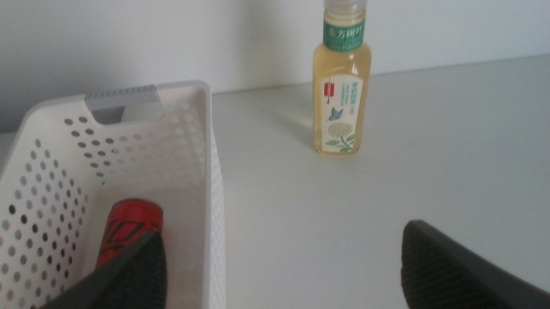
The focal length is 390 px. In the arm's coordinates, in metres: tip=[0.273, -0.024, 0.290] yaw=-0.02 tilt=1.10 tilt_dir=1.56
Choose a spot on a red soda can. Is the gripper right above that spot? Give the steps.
Red soda can: pixel (127, 230)
Going straight down, the gripper lands: below the image
Gap right in the image ≈ -0.160 m
Gap up in the image ≈ 0.151 m
Image right, in the arm's axes = (cos(yaw), sin(yaw)) = (cos(-0.02), sin(-0.02)) = (1.000, -0.020)
Image up, in the arm's axes = (-sin(yaw), cos(yaw)) = (0.020, 1.000)
Move = gap right * image right + gap up * image up = -0.160 * (1.000, -0.020) + 0.151 * (0.020, 1.000) = (-0.157, 0.154) m
New position = tip + move = (0.273, -0.024) + (-0.157, 0.154) = (0.116, 0.130) m
Length of the move = sqrt((-0.157)^2 + 0.154^2) = 0.220 m
Lined up (within 0.02 m)? 0.220 >= 0.02, so no
